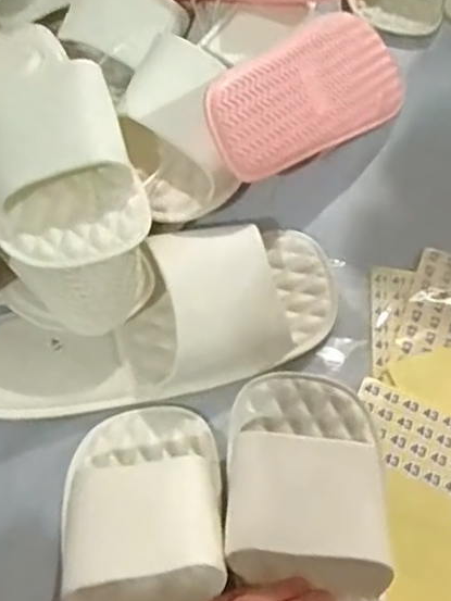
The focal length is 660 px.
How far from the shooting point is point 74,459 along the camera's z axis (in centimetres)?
44.0

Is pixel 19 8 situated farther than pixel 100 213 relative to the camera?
Yes

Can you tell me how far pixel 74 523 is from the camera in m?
0.404

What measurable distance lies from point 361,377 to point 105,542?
20.9 centimetres

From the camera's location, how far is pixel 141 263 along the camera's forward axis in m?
0.470

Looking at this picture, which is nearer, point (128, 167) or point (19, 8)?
point (128, 167)

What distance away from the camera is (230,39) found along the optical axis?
58.0 cm

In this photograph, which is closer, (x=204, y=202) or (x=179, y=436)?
(x=179, y=436)

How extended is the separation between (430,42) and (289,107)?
8.93 inches

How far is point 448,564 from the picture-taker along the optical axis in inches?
16.36

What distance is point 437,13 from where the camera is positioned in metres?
0.658

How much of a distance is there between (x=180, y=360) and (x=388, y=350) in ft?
0.507

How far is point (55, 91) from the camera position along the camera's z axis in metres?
0.481

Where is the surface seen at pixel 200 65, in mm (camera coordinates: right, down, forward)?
(-20, -187, 530)

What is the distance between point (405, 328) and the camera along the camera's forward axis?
497 mm

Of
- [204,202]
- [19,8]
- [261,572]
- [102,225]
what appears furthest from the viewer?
[19,8]

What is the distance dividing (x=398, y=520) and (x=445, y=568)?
3.9 centimetres

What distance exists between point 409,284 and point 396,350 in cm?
5.9

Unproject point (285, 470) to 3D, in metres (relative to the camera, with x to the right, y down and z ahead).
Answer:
(0.034, 0.097, 0.379)

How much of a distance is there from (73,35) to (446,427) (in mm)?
437

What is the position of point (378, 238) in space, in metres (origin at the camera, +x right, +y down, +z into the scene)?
(0.121, -0.049, 0.533)

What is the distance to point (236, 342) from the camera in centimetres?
46.2

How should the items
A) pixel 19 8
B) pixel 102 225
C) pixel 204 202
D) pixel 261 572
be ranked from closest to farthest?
1. pixel 261 572
2. pixel 102 225
3. pixel 204 202
4. pixel 19 8
